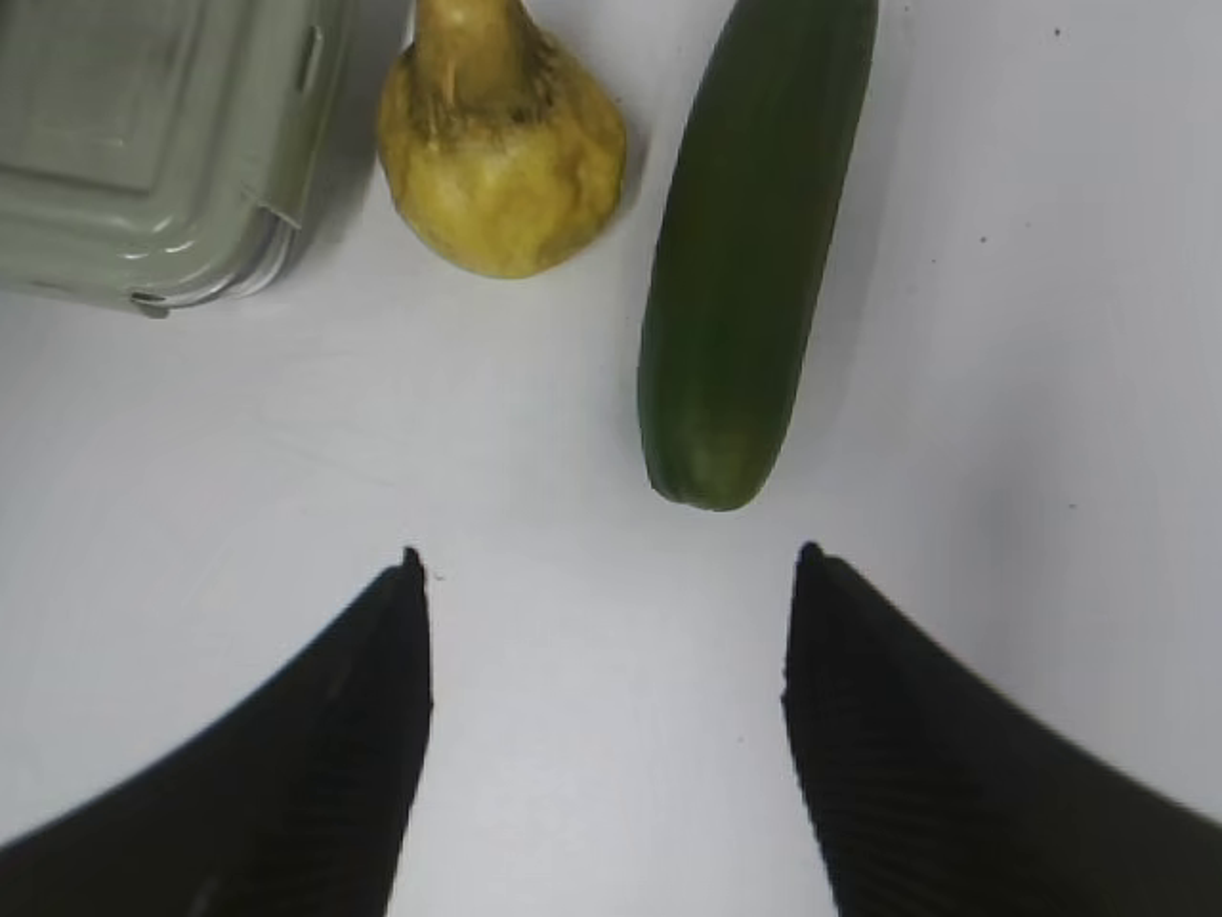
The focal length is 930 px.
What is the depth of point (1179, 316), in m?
0.27
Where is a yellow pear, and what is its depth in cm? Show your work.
Position in the image: (503, 142)
Edges: (379, 138), (625, 138)
Size in the image = 625 - 379 = 246 px
True size ~ 6.5 cm
Depth = focal length * true size / size in the image = 930 * 6.5 / 246 = 24.6 cm
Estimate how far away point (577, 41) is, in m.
0.30
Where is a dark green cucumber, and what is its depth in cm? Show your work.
Position in the image: (757, 182)
Edges: (663, 225), (823, 262)
Size in the image = sqrt((823 - 663)**2 + (262 - 225)**2) = 164 px
True size ~ 4.5 cm
Depth = focal length * true size / size in the image = 930 * 4.5 / 164 = 25.5 cm
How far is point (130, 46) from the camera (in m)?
0.24
